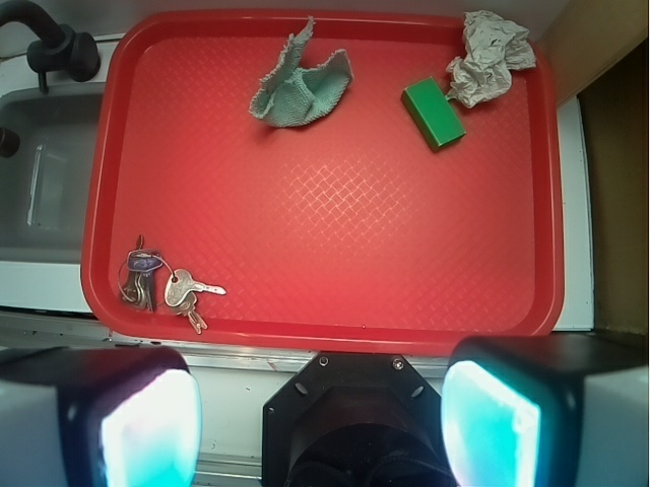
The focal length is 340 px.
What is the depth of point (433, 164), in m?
0.307
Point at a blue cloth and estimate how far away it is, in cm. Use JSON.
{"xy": [297, 88], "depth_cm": 29.1}
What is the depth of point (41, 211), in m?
0.331
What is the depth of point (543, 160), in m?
0.296
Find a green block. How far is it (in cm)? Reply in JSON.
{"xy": [432, 113], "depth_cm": 30.0}
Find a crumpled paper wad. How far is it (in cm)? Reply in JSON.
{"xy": [490, 57], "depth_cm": 28.4}
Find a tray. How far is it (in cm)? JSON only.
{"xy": [325, 340], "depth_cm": 27.9}
